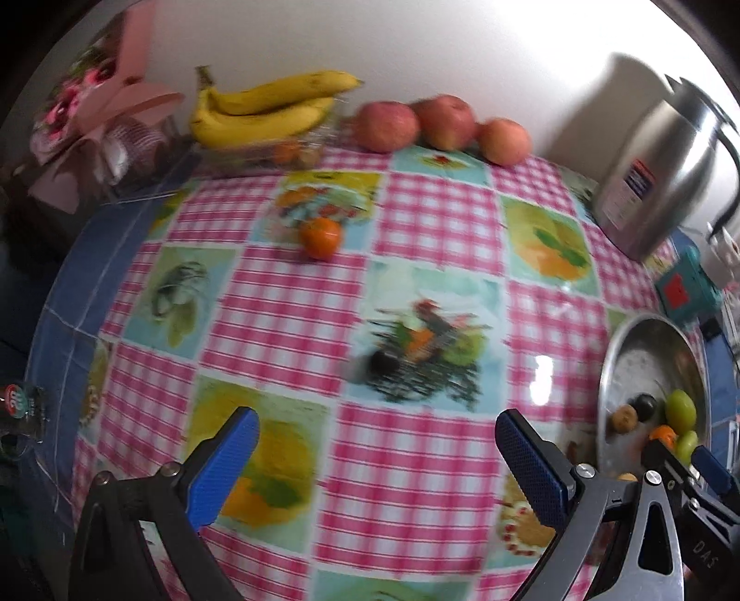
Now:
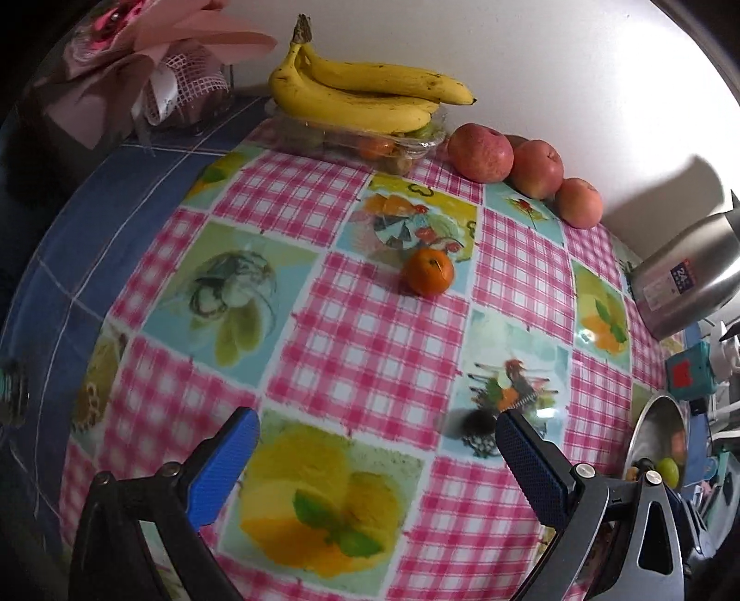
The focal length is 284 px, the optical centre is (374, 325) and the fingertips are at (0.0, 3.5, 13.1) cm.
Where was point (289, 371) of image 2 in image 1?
[215, 343]
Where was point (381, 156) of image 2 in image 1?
[293, 157]
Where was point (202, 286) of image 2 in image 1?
[160, 295]
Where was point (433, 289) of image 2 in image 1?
[322, 252]
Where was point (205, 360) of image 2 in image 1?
[161, 347]
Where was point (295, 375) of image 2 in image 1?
[220, 345]
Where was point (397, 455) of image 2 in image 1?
[303, 403]
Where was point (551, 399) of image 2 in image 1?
[481, 334]
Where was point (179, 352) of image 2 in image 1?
[145, 346]
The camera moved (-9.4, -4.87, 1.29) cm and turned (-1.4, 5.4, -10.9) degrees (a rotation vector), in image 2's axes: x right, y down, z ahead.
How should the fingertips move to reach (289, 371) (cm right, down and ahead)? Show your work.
Same point in image 1: (215, 343)
Lens distortion: too large to triangulate
Depth ≈ 18.5 cm
Right of the camera ≈ -5.8 cm
Down from the camera ≈ 3.1 cm
From the fingertips = (right, down, depth) - fingertips = (-5.8, 3.1, 18.5) - (0.0, 3.5, 13.1) = (-5.8, -0.4, 5.4) cm
Between the fingers? no
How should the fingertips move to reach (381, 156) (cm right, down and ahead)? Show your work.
Same point in image 1: (293, 157)
Lens distortion: too large to triangulate
Depth ≈ 25.1 cm
Right of the camera ≈ 0.7 cm
Down from the camera ≈ -17.1 cm
From the fingertips = (right, down, depth) - fingertips = (0.7, -17.1, 25.1) - (0.0, 3.5, 13.1) = (0.7, -20.6, 12.0) cm
Between the fingers? no
